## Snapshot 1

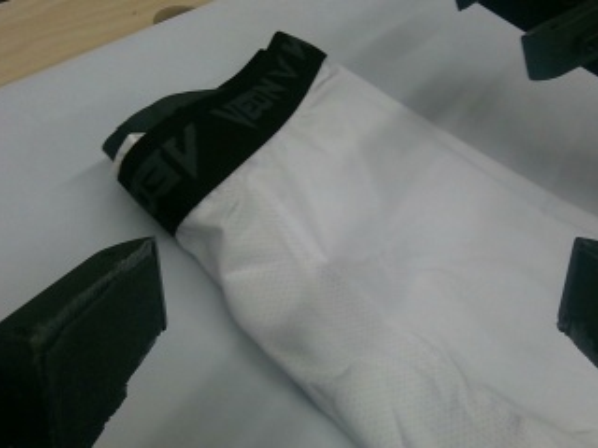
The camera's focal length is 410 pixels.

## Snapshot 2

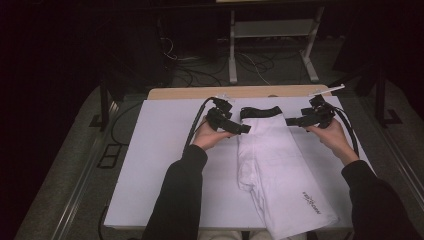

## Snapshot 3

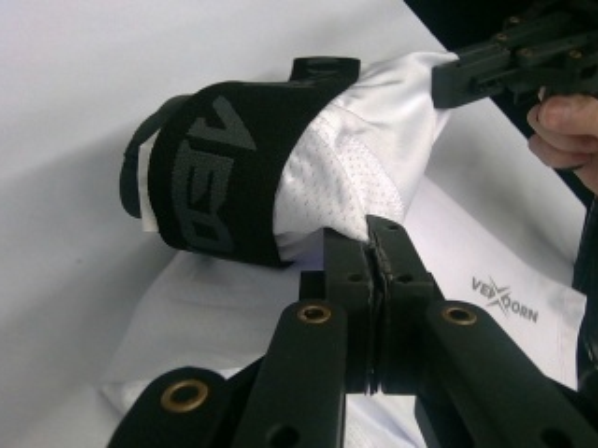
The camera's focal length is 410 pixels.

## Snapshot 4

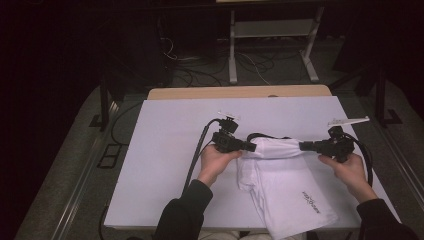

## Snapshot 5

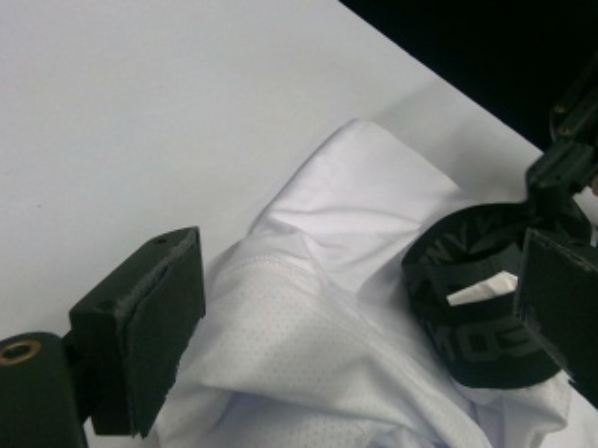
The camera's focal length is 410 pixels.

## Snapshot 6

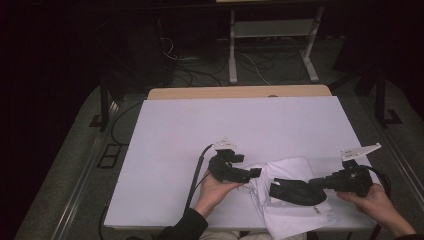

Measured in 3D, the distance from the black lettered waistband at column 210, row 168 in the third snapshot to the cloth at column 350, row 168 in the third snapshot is 39 millimeters.
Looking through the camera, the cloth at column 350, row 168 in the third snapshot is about 117 millimeters away.
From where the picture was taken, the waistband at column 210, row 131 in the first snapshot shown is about 187 millimeters away.
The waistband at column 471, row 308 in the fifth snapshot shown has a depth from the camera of 172 millimeters.
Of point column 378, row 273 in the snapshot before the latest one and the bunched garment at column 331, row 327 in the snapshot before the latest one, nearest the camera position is the bunched garment at column 331, row 327 in the snapshot before the latest one.
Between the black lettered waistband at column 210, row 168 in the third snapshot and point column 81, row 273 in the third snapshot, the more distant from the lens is point column 81, row 273 in the third snapshot.
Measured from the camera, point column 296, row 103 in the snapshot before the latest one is 285 millimeters away.
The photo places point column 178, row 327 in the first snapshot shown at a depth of 178 millimeters.
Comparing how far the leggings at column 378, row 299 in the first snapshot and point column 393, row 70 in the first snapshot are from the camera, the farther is point column 393, row 70 in the first snapshot.
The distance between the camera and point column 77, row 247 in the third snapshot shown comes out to 154 millimeters.
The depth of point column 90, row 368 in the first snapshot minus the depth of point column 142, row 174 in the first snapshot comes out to -112 millimeters.
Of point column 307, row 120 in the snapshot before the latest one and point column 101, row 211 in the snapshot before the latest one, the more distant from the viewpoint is point column 307, row 120 in the snapshot before the latest one.
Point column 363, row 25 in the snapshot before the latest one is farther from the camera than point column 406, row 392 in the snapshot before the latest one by 277 millimeters.
